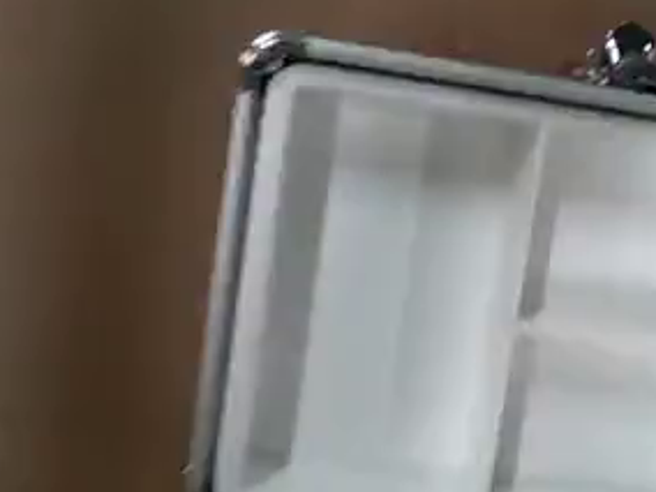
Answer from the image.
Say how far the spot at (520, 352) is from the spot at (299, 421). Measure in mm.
82 mm or so.
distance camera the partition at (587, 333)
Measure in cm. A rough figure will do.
Depth: 31 cm.
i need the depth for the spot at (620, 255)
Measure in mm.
Roughly 310 mm.
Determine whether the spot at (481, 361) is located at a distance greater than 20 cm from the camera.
yes
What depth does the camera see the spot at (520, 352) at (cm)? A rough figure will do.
Looks like 31 cm.
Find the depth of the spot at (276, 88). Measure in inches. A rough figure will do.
About 11 in from the camera.
